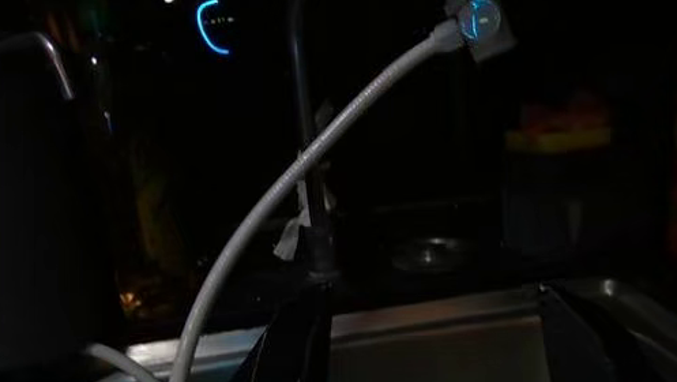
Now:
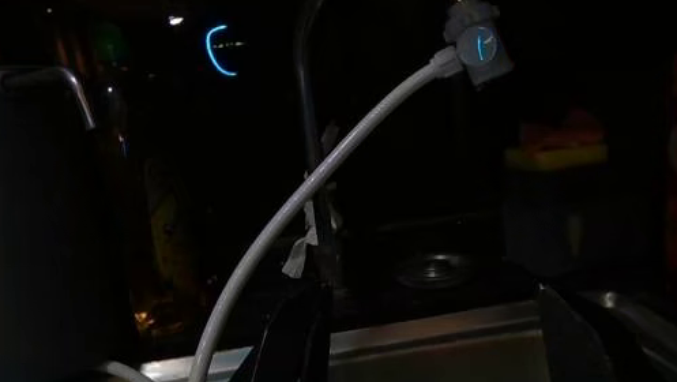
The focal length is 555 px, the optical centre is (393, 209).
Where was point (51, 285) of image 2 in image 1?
[31, 265]
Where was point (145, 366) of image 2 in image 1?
[130, 348]
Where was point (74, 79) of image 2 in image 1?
[51, 46]
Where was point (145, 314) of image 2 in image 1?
[131, 295]
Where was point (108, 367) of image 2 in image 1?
[91, 350]
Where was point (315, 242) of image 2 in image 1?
[307, 223]
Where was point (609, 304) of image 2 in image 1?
[608, 292]
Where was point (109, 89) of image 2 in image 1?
[93, 61]
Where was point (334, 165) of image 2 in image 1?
[328, 144]
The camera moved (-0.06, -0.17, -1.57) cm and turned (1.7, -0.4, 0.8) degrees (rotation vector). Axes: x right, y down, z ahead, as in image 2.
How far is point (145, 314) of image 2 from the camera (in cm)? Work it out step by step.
Same point in image 1: (131, 295)
Lens distortion: small
Without the rotation = (131, 295) rotated by (-1.7, 0.4, -0.8) degrees = (136, 315)
Parallax in x = 136 − 145 = -9 px, too small to triangulate
Depth by eye ≈ 48.2 cm
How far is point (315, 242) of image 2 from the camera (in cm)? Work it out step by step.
Same point in image 1: (307, 223)
Lens distortion: small
Without the rotation = (307, 223) rotated by (-1.7, 0.4, -0.8) degrees = (311, 241)
Parallax in x = 311 − 315 = -4 px, too small to triangulate
Depth by eye ≈ 47.2 cm
